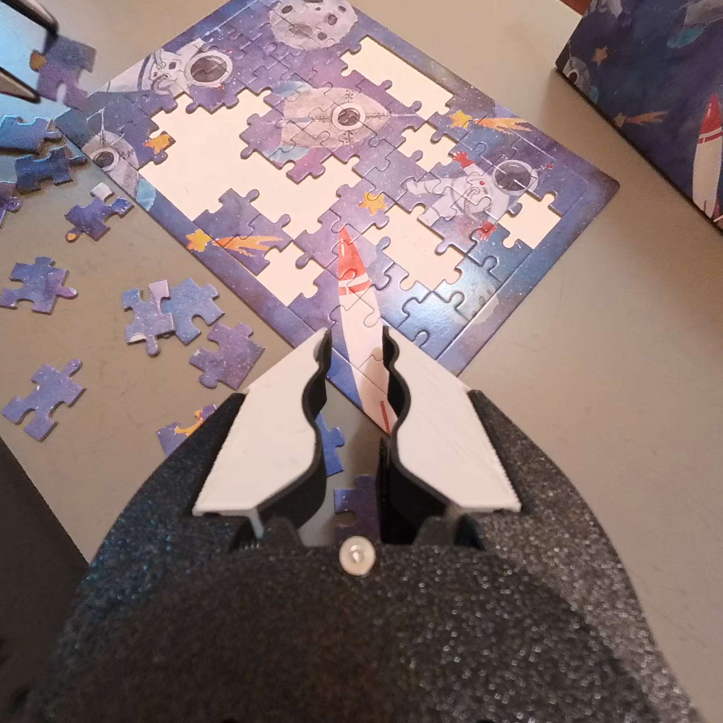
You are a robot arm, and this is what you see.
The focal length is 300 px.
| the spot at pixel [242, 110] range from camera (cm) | 20 |
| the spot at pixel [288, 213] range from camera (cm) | 19 |
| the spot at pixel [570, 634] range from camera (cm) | 4 |
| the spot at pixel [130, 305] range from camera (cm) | 17 |
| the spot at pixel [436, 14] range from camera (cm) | 22 |
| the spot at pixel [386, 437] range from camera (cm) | 16 |
